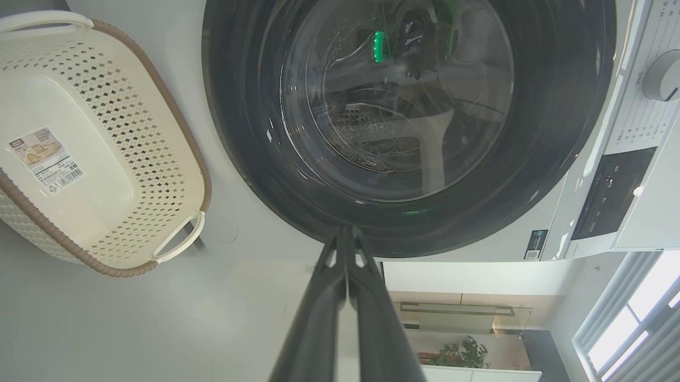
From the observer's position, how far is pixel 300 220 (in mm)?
430

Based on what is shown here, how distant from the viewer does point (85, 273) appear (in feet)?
1.407

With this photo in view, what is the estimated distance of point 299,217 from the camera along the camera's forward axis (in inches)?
16.92

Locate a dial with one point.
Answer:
(661,74)

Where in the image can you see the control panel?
(611, 196)
